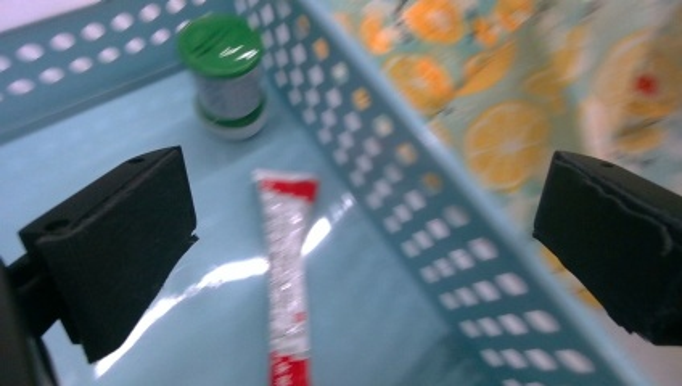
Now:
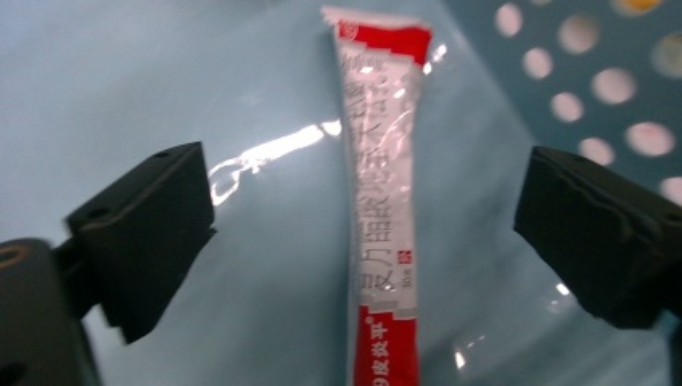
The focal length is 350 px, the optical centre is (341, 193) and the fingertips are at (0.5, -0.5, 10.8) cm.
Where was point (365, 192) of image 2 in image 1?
[275, 277]
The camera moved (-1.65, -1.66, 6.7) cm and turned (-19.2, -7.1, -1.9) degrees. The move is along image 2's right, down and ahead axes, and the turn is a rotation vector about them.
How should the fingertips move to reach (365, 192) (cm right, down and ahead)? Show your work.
Same point in image 1: (275, 277)
Lens distortion: small
With the camera's turn undone = (275, 277) rotated by (19.2, 7.1, 1.9) degrees = (320, 156)
Disparity in x = 320 - 365 = -45 px
Pixels from centre = 320 - 341 = -21 px
Depth = (focal length * move right - pixels from centre * move ahead) / disparity = (350 * (-1.65) - (-21) * 6.7) / (-45) = (-577.5 - (-140.7)) / (-45) = -436.8 / (-45) = 9.7 cm
Right of the camera = (x - centre x) * depth / focal length = (365 - 341) * 9.7 / 350 = 0.7 cm
Down from the camera = (y - centre y) * depth / focal length = (192 - 193) * 9.7 / 350 = 0.0 cm
Offset = (right, down, depth) - fingertips = (0.7, 0.0, 9.7) - (0.5, -0.5, 10.8) = (0.2, 0.5, -1.1) cm
Would closing now pinch that exact spot? yes
